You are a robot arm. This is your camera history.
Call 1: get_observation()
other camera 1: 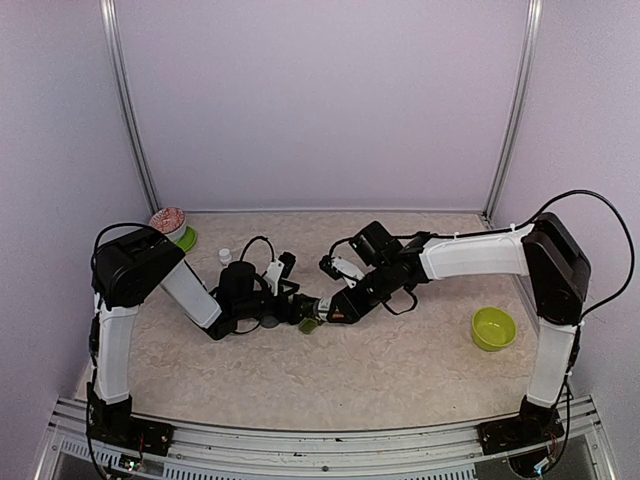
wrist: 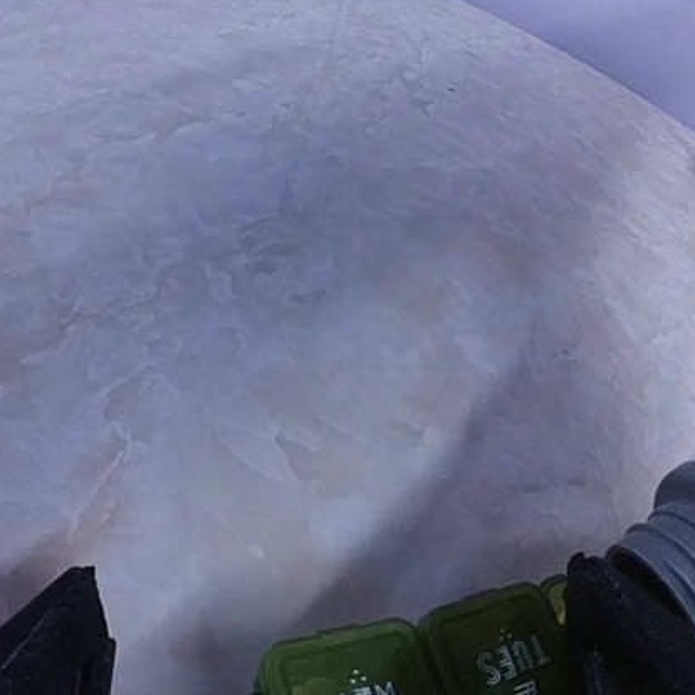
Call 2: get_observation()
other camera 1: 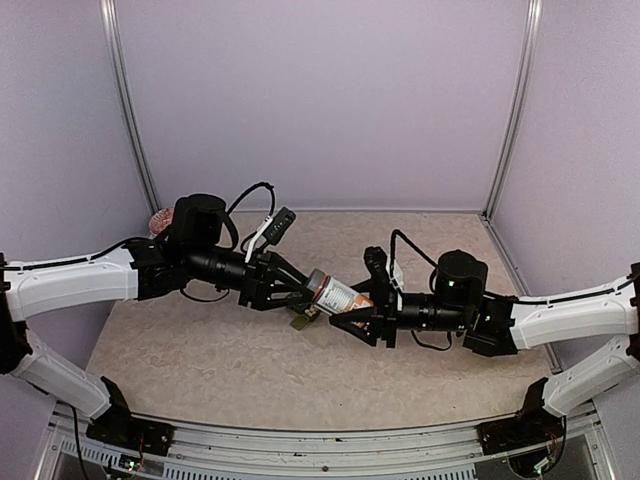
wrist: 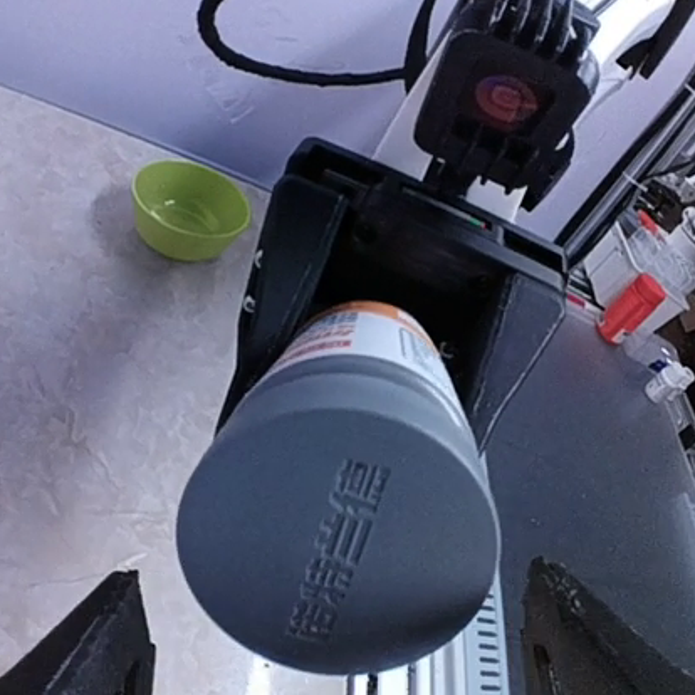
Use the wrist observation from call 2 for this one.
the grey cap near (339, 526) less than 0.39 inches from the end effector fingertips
No.
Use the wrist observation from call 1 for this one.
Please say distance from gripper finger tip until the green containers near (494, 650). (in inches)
1.2 inches.
